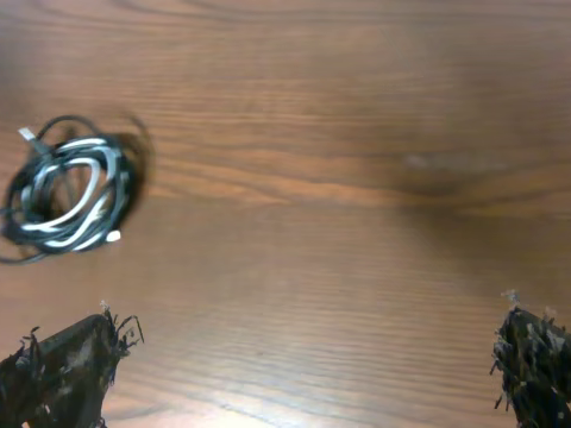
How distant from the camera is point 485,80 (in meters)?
0.341

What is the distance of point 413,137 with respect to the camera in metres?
0.339

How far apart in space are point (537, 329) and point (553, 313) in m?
0.255

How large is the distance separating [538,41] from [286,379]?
372 millimetres

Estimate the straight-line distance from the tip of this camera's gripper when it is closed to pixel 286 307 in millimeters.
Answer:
229

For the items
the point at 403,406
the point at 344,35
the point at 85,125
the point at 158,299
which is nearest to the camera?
the point at 403,406

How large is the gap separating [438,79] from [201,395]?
0.344 metres

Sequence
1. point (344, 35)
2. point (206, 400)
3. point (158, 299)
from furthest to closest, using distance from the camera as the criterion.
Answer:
point (344, 35)
point (158, 299)
point (206, 400)

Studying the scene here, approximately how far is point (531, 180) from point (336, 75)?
0.196 m

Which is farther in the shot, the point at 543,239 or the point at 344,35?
the point at 344,35

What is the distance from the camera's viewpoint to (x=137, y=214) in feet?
1.213

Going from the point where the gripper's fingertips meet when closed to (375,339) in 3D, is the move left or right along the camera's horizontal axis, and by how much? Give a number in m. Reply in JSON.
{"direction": "right", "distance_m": 0.068}

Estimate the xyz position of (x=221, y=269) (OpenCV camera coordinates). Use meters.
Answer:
(-0.055, 0.048, 0.339)

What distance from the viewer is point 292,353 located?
0.309 meters

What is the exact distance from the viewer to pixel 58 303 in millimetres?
360

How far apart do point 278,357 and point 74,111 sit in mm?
334

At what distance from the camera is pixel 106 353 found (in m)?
0.093

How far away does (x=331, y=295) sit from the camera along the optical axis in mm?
315

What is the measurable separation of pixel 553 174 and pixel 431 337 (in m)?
0.168

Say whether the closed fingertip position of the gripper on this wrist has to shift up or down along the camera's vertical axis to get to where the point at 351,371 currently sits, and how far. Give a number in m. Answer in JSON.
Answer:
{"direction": "down", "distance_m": 0.087}

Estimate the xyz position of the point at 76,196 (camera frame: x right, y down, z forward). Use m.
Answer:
(-0.207, -0.017, 0.388)

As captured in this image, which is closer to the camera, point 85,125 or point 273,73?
point 273,73

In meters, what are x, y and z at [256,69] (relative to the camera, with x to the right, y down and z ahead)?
(-0.029, -0.146, 0.390)

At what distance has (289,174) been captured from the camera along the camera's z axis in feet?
1.153

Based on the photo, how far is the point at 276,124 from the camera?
0.368m

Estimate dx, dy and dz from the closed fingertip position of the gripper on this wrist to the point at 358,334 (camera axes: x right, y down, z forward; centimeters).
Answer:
(5.5, 6.1, 20.8)
